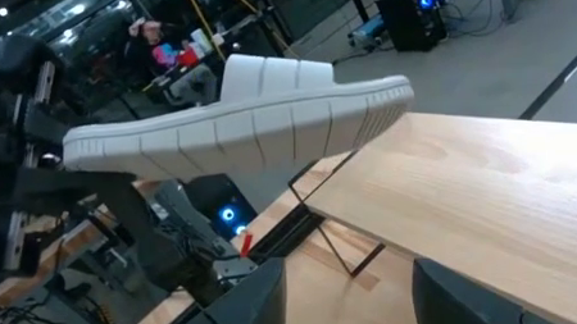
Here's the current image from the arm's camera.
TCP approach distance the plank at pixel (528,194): 9.6 in
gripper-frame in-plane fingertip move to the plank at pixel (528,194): 6.6 in to the right, 2.5 in down
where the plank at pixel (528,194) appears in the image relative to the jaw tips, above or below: above
